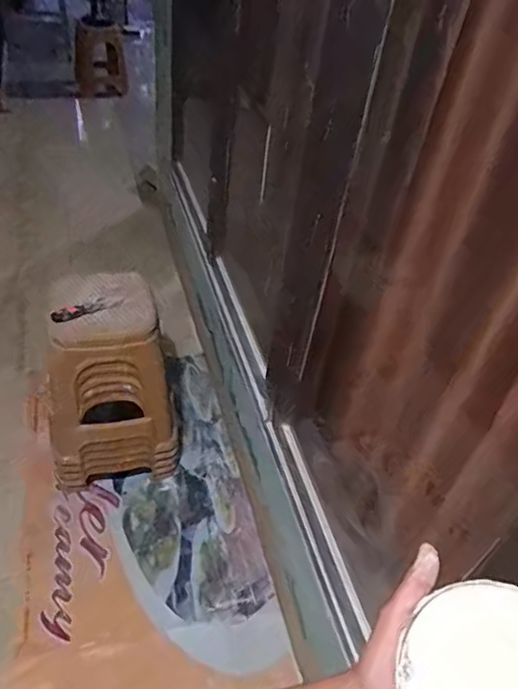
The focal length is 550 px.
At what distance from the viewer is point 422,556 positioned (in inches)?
16.45

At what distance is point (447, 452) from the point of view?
1.063m

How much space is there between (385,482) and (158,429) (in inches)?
25.96

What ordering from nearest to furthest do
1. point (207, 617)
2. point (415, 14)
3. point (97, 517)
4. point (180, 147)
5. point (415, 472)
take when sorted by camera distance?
1. point (415, 14)
2. point (415, 472)
3. point (207, 617)
4. point (97, 517)
5. point (180, 147)

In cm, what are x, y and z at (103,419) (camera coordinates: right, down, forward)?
(-42.7, 20.7, 148.7)

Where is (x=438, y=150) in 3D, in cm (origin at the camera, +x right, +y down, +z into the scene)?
(31.4, -34.0, 96.3)

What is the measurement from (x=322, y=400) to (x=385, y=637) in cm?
106.6

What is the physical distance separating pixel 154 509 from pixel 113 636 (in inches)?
14.21

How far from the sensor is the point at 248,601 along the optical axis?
148.1 centimetres

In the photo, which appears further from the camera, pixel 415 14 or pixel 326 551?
pixel 326 551

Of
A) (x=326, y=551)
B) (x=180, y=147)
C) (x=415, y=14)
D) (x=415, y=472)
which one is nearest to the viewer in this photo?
(x=415, y=14)

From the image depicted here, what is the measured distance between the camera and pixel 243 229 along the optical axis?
1.973 m

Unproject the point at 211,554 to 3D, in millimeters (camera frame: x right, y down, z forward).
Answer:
(-138, 612, 1580)

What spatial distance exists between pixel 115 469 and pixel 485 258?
1.165m

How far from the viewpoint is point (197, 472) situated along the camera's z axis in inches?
68.75

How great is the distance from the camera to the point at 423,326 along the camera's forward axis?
1.183 metres

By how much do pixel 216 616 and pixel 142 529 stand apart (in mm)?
323

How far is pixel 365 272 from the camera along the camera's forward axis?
123.0 centimetres

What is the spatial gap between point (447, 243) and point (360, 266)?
0.716 ft

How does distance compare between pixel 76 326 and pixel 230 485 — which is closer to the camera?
pixel 76 326

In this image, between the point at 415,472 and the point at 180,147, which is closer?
the point at 415,472

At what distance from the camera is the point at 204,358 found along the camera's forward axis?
2180 mm

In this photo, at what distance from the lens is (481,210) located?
98.6 centimetres
